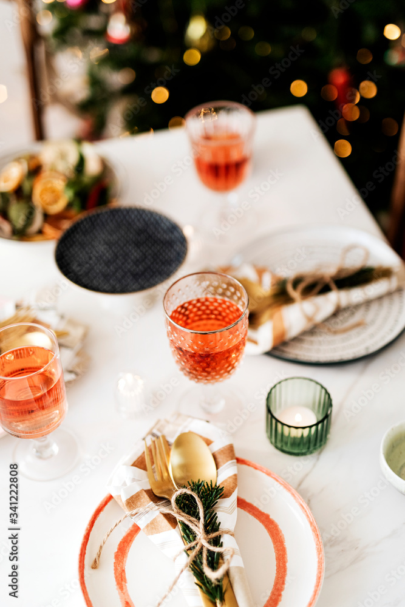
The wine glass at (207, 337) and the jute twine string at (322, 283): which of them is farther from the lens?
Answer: jute twine string
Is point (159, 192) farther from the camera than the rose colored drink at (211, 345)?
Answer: Yes.
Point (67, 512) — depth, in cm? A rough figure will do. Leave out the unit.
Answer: 80
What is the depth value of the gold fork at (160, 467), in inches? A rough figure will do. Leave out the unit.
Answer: 31
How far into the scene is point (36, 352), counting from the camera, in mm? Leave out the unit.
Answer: 802
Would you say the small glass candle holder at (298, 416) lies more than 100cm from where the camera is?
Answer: No.
